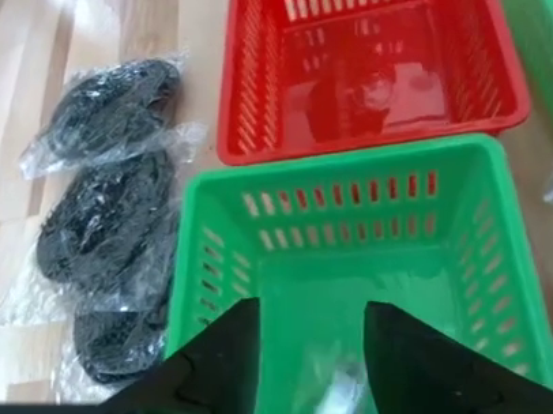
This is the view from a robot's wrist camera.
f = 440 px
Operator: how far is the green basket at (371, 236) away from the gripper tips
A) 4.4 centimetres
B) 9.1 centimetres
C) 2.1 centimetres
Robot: B
